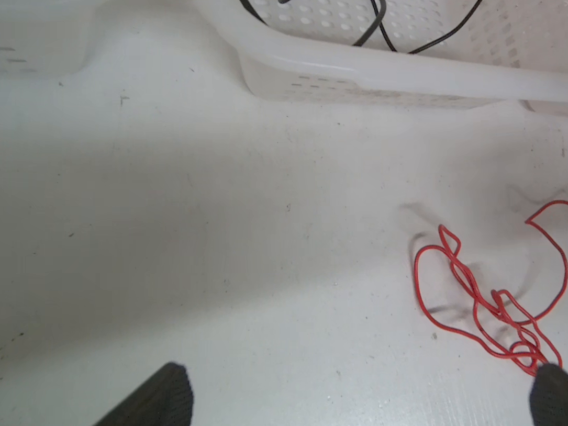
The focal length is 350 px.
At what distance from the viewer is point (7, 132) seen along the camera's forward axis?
0.667ft

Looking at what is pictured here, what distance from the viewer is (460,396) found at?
0.750 ft

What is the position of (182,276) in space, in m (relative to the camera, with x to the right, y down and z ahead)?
(-0.051, 0.031, 0.208)

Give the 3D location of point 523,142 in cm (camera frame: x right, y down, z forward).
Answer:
(22.6, -6.2, 28.8)

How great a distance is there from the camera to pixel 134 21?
0.743 ft

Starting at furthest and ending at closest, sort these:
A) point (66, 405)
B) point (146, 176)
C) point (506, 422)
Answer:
point (506, 422) → point (146, 176) → point (66, 405)

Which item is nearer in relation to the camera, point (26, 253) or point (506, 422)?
point (26, 253)

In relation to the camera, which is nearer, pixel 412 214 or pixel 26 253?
pixel 26 253

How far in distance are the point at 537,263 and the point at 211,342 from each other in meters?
0.26

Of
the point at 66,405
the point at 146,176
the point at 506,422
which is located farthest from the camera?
the point at 506,422

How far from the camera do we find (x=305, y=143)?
237 millimetres

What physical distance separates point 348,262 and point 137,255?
0.388ft

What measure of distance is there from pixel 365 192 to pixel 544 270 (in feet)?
0.58

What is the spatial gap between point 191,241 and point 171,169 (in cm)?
4.0

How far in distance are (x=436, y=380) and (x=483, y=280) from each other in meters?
0.08

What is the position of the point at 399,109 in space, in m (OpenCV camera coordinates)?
(0.092, -0.077, 0.261)

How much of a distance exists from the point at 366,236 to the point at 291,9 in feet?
0.53

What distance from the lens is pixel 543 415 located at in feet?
0.26

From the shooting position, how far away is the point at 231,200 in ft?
0.72

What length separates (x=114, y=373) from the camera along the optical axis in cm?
19.4

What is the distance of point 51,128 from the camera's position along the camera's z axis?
20.7 cm

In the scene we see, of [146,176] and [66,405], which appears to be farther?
[146,176]

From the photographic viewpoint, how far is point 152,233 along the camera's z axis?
0.21m
